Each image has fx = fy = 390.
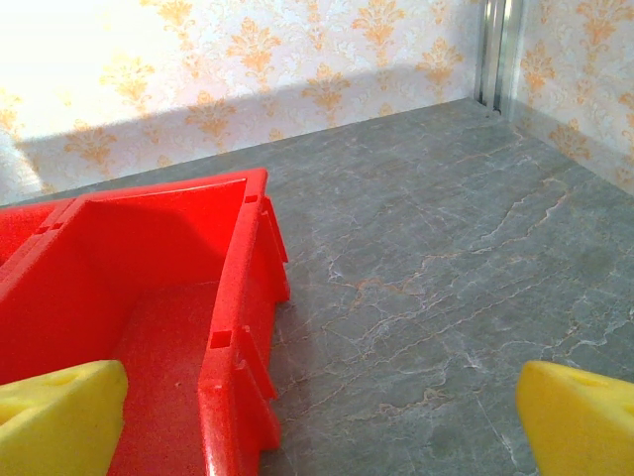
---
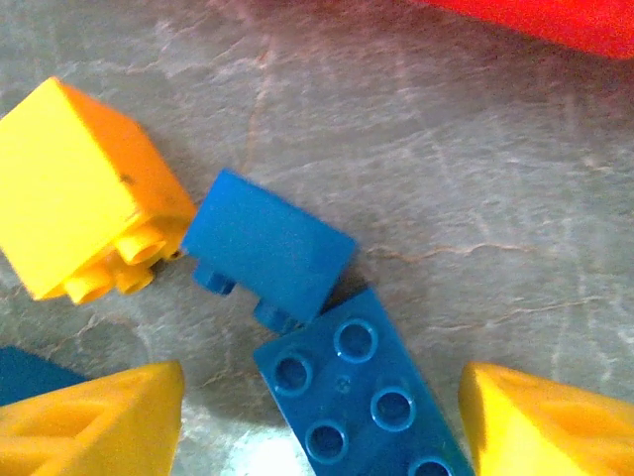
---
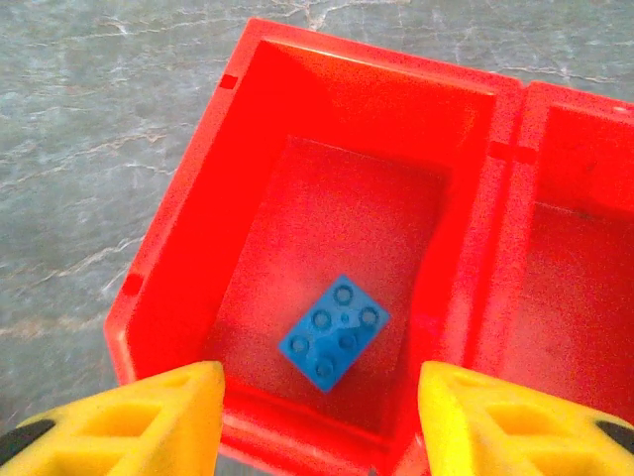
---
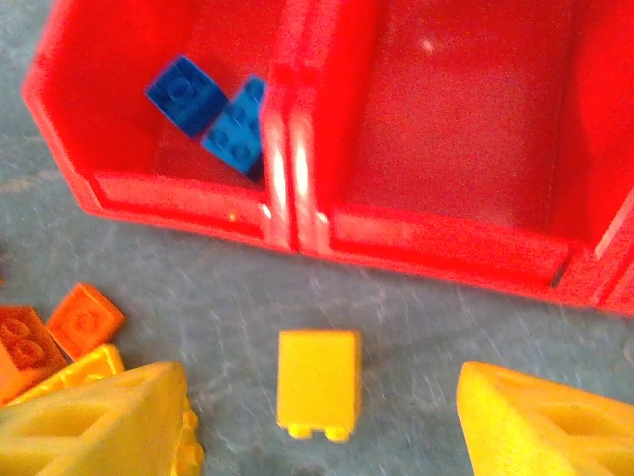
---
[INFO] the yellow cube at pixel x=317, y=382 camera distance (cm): 16.0
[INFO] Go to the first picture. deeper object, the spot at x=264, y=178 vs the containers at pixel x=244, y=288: spot at x=264, y=178
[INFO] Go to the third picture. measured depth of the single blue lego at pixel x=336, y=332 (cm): 18.4
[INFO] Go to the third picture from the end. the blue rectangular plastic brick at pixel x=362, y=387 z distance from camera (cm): 9.1
